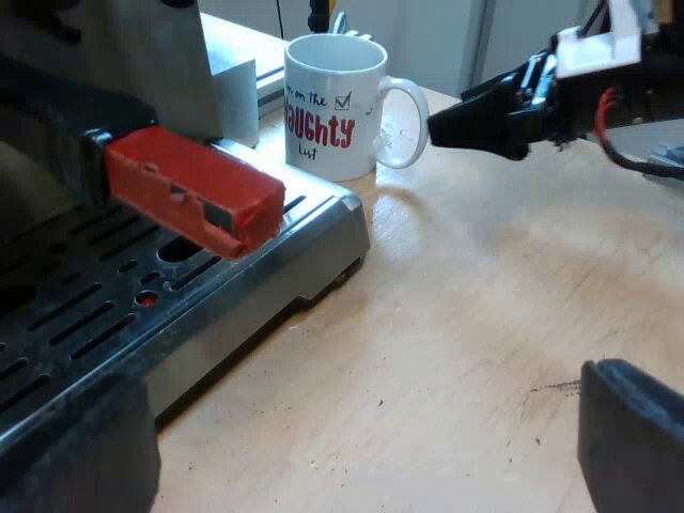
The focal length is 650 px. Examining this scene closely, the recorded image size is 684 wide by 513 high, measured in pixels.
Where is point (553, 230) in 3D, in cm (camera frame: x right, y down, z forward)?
(15.7, -3.3, 50.6)

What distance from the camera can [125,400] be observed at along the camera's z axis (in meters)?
0.108

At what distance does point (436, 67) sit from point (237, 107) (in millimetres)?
1016

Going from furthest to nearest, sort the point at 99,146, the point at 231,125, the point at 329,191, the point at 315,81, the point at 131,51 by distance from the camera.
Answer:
1. the point at 231,125
2. the point at 315,81
3. the point at 329,191
4. the point at 131,51
5. the point at 99,146

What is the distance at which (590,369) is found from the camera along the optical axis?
0.112m

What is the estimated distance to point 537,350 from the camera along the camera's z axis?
0.399 m

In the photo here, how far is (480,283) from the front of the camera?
0.447 metres

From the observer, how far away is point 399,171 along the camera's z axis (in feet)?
1.842

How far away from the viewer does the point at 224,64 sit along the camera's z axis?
51.2 centimetres

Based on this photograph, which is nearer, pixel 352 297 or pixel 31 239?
pixel 31 239

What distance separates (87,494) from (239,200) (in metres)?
0.081

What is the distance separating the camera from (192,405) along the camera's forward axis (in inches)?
13.67

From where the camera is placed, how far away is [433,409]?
14.05 inches

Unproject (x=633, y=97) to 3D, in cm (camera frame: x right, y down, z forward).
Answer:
(15.9, -9.8, 36.7)

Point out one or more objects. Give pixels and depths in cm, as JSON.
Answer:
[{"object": "machine", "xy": [310, 241], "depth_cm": 38.8}, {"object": "tray", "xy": [96, 310], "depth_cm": 32.2}]

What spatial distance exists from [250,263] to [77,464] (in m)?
0.268

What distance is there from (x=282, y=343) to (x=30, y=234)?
6.05 inches
